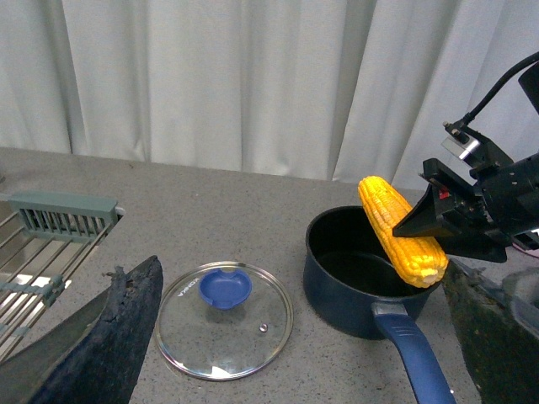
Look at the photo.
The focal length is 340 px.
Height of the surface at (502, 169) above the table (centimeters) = 24.0
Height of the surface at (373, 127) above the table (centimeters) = 13.0
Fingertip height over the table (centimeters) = 28.0
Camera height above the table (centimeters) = 35.1
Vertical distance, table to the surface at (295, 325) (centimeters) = 0.0
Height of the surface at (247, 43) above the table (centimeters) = 25.9
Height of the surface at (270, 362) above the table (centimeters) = 0.0
